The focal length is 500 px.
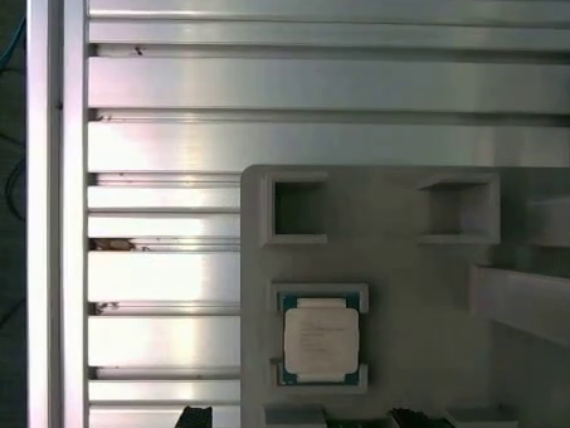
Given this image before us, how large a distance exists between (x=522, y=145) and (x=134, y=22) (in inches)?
9.99

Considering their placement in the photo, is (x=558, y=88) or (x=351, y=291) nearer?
(x=351, y=291)

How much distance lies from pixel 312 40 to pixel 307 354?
0.624ft

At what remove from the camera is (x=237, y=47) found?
31.0 centimetres

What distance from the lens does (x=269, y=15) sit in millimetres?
312

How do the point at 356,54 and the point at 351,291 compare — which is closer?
the point at 351,291

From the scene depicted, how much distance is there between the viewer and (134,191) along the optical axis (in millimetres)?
303

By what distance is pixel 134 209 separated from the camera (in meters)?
0.304

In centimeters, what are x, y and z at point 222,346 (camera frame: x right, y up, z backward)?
(-3.9, -8.2, -30.3)

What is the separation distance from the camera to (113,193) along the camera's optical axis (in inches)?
11.93

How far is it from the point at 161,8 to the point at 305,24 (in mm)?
89

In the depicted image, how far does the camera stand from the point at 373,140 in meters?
0.311

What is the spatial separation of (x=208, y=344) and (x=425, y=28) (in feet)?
0.783

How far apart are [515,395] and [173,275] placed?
0.225 meters

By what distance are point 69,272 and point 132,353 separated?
0.205ft

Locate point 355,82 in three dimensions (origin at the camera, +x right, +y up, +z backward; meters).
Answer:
(0.044, 0.081, -0.313)

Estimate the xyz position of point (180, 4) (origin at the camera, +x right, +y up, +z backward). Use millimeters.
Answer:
(-64, 129, -309)

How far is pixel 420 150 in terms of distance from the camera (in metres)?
0.312

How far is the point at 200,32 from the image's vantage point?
0.309 metres

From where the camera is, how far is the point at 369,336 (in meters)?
0.302
